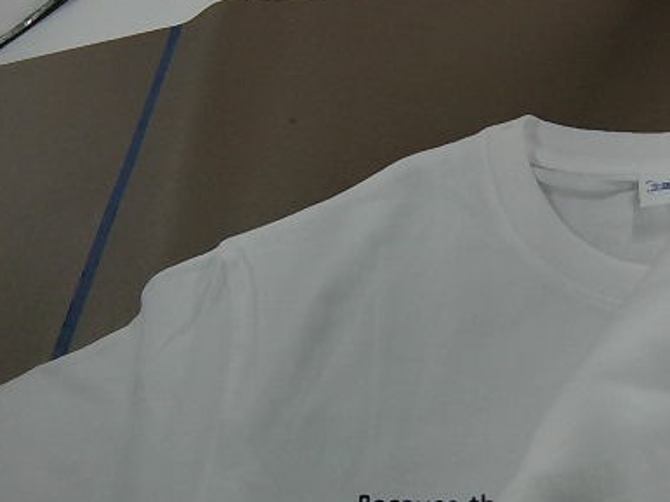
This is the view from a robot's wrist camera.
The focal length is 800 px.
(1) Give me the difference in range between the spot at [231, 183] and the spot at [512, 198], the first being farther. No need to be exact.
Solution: 10 centimeters
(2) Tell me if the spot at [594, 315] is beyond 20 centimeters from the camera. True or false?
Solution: true
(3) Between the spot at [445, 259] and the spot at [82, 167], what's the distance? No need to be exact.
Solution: 29 centimeters
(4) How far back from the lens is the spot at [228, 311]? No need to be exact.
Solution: 44 centimeters
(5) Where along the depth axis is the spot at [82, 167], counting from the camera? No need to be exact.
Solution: 56 centimeters
